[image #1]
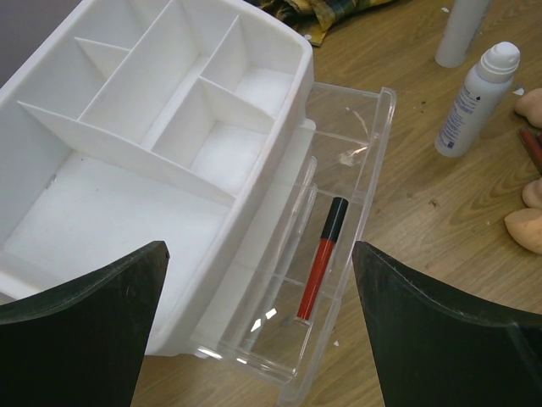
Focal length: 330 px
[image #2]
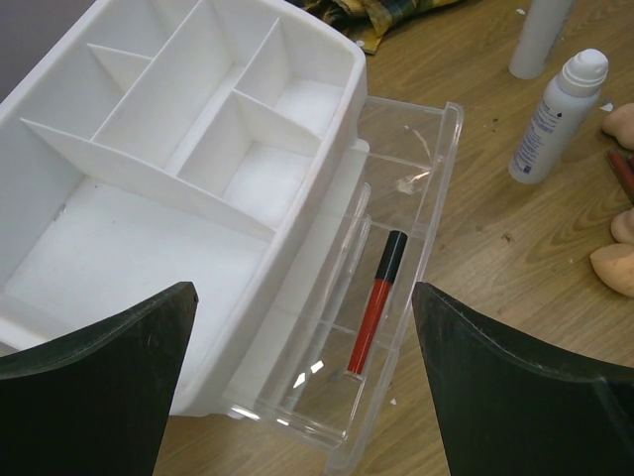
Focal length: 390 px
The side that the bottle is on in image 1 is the right.
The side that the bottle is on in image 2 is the right.
